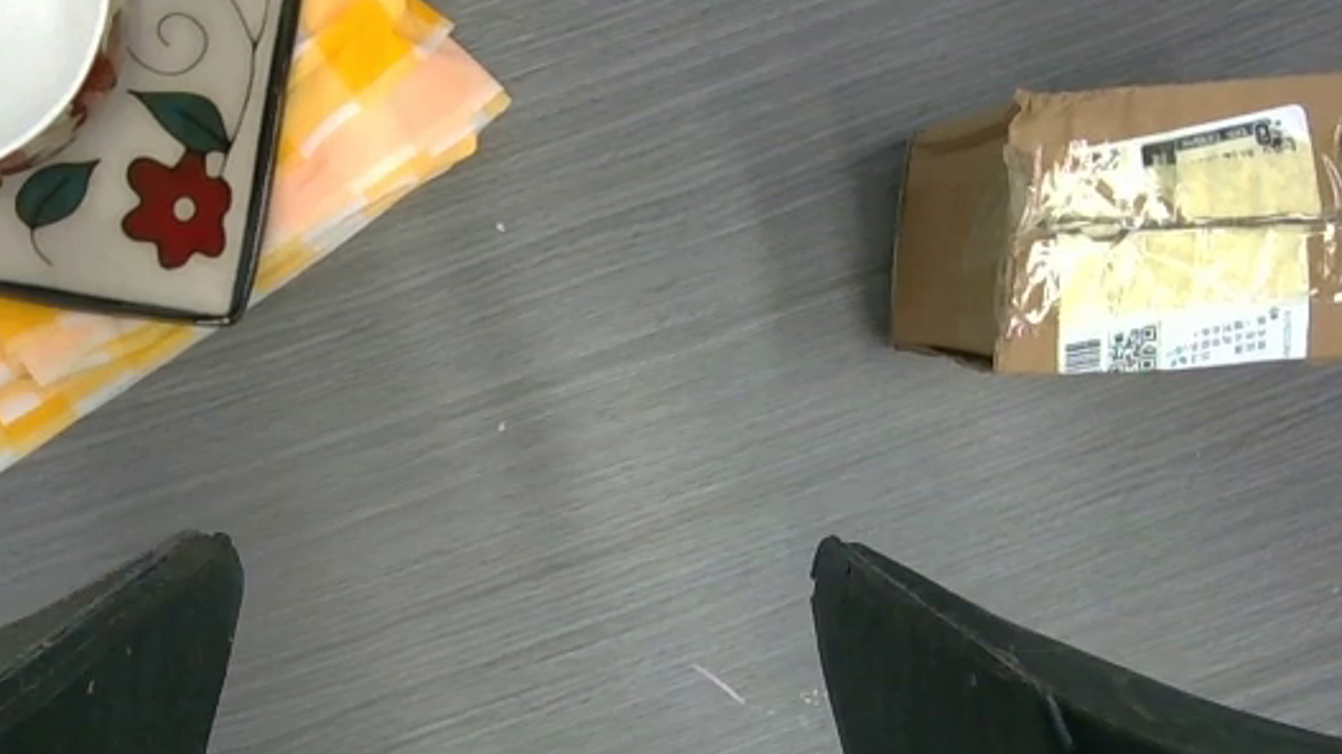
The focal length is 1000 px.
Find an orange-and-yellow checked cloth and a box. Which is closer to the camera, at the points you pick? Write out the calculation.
Orange-and-yellow checked cloth: at (393, 103), depth ≈ 33.6 cm
Box: at (1157, 227), depth ≈ 27.4 cm
Depths: 27.4 < 33.6
Closer: box
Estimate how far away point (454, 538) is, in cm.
36.7
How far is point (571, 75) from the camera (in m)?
0.363
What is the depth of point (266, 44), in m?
0.334
